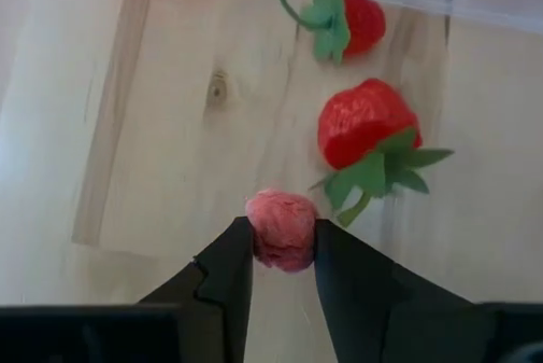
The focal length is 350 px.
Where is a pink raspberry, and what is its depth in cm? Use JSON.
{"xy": [282, 214], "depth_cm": 9.9}
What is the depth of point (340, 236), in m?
0.09
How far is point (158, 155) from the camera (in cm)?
13.7
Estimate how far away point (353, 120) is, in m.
0.11
